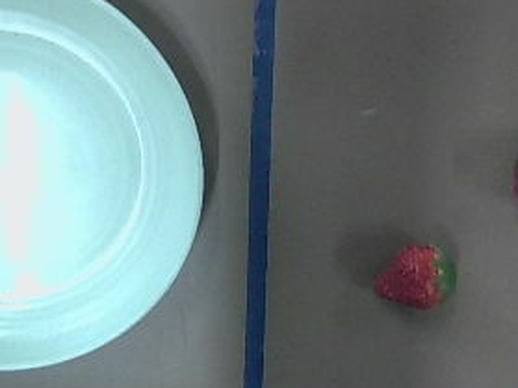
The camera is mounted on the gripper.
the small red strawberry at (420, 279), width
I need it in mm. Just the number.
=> 30
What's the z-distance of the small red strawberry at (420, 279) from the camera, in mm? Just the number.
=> 412
